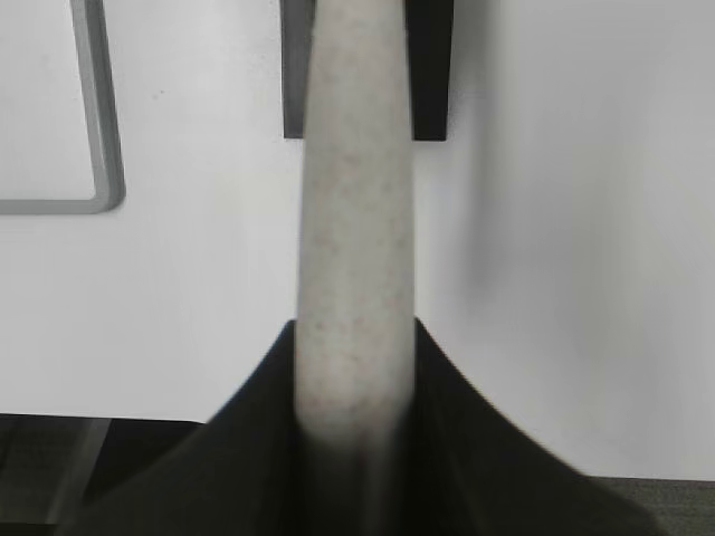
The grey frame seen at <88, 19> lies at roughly 25.3 cm from the camera.
